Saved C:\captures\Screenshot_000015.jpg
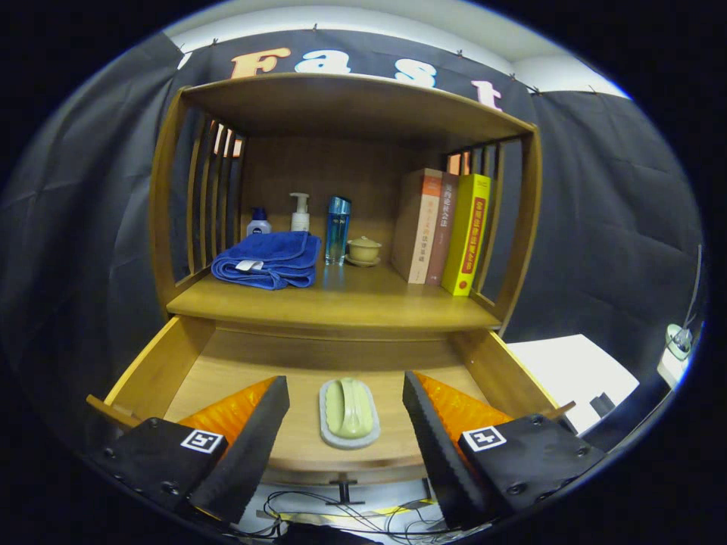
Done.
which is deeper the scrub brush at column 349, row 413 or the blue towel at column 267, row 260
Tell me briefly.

Farther: the blue towel

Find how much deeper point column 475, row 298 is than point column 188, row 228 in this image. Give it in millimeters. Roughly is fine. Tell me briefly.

Looks like 113mm.

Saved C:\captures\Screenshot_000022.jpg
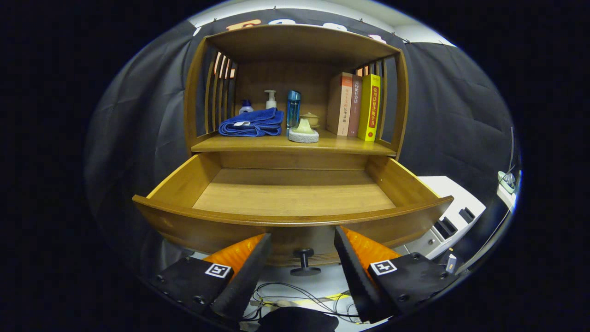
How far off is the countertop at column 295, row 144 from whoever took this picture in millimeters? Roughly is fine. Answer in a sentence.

It's roughly 347mm from the lens.

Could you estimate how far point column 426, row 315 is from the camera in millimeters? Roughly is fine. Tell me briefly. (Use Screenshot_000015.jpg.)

Depth: 379mm.

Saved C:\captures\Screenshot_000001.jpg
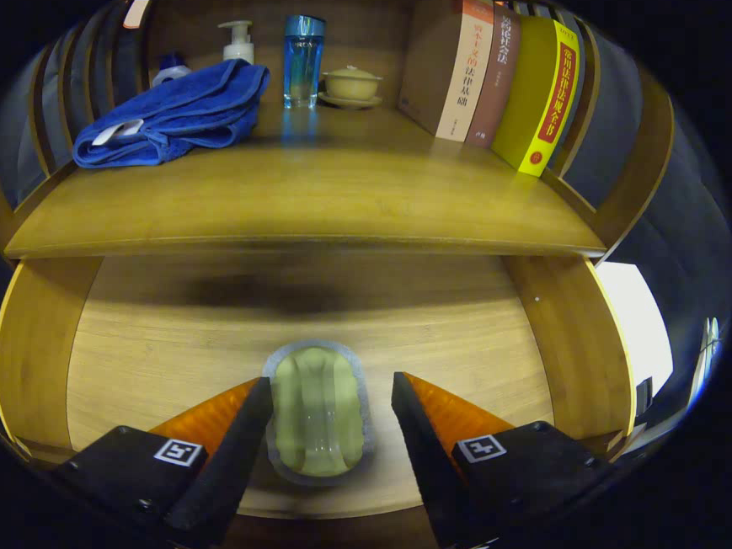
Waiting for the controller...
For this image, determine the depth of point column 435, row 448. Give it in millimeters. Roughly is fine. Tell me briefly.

Maybe 75mm.

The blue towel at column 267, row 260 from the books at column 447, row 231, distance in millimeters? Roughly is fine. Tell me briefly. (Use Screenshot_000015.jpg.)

About 369mm, straight-line.

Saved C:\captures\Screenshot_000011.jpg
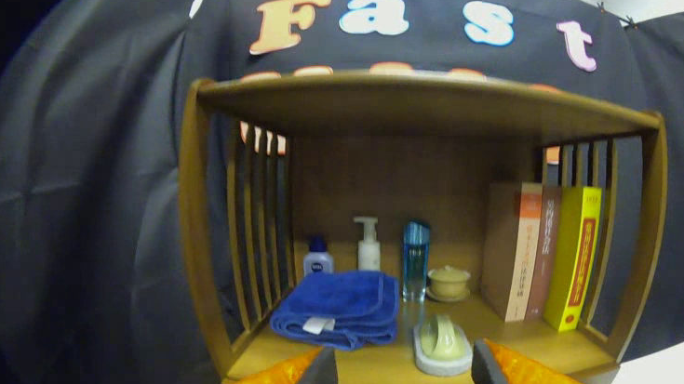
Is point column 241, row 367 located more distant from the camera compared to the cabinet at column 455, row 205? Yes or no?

No.

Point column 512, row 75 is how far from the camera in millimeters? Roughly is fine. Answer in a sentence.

I'd say 835mm.

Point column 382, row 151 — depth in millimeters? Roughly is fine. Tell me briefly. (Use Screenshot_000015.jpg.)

Approximately 592mm.

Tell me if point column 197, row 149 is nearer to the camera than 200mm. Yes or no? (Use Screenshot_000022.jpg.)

No.

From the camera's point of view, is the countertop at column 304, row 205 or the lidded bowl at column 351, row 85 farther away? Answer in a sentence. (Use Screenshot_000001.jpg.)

The lidded bowl is the more distant one.

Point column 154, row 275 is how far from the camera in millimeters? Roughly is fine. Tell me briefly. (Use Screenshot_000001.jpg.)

Approximately 229mm.

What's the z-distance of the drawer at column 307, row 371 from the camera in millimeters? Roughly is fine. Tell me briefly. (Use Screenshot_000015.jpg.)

Close to 378mm.

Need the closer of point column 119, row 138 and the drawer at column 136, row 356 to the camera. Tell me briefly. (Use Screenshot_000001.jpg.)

Going with point column 119, row 138.

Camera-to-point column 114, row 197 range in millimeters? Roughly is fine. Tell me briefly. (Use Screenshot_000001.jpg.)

128mm from the camera.

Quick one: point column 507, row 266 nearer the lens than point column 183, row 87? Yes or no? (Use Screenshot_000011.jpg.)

Yes.

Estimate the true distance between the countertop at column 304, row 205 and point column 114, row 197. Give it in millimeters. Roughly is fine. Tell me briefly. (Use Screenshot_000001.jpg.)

Estimated: 147mm.

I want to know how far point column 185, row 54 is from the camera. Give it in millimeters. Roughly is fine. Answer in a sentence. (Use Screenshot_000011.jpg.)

Point column 185, row 54 sits about 898mm away.

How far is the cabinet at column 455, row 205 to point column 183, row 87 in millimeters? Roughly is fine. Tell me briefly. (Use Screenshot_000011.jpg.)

Around 985mm, point to point.

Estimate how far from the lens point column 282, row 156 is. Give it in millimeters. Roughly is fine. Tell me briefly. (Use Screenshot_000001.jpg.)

About 183mm from the camera.

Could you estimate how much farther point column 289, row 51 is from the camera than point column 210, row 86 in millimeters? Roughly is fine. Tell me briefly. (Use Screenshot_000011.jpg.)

About 605mm further away.

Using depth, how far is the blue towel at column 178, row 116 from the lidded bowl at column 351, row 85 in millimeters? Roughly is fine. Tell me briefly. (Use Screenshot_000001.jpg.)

approx 228mm

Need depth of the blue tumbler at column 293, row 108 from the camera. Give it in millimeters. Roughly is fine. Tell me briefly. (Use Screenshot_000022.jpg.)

Depth: 567mm.

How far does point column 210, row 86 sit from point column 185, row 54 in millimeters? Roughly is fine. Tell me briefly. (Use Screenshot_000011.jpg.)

Roughly 878mm.

